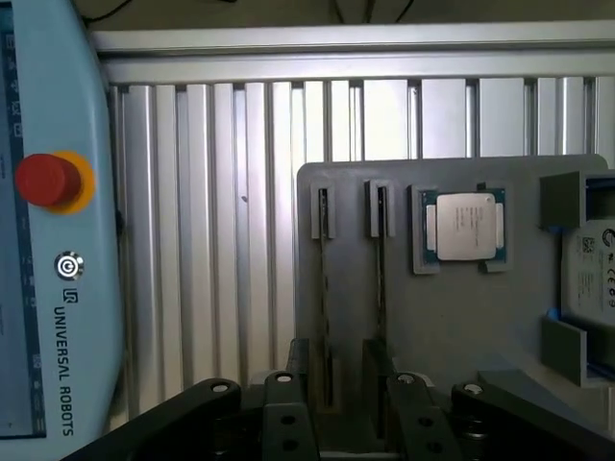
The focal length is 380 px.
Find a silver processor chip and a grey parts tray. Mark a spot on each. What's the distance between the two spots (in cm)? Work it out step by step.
Silver processor chip: at (466, 216), depth ≈ 23.8 cm
Grey parts tray: at (464, 319), depth ≈ 25.3 cm
Offset in the image plane ≈ 6.9 cm
Depth offset = 25.3 - 23.8 = 1.5 cm
Total distance = √(offset in the image plane² + depth offset²) = √(6.9² + 1.5²) = 7.1 cm
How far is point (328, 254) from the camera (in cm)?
25.4
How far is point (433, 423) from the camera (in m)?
0.082
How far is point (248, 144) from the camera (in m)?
0.263
